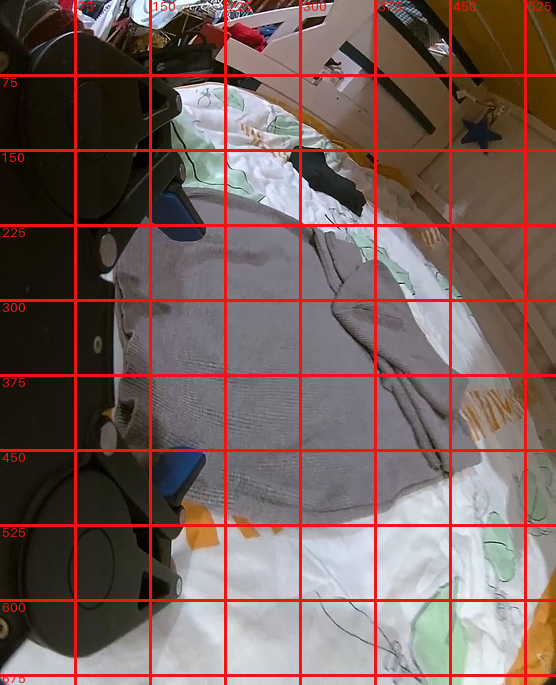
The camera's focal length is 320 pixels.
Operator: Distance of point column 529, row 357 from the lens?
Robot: It's roughly 99.1 cm from the lens.
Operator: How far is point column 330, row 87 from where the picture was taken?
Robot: I'd say 102.1 cm.
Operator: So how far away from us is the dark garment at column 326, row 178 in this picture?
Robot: Its depth is about 79.7 cm.
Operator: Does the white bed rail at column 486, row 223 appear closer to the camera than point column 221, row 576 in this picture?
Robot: no
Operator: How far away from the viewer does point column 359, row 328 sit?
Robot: Point column 359, row 328 sits about 37.2 cm away.
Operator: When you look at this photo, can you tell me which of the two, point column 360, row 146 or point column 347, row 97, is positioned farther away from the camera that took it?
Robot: Point column 360, row 146 lies farther out.
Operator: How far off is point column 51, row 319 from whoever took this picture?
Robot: 4.3 cm or so.
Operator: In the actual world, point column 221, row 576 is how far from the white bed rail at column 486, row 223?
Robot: approx 165.0 cm
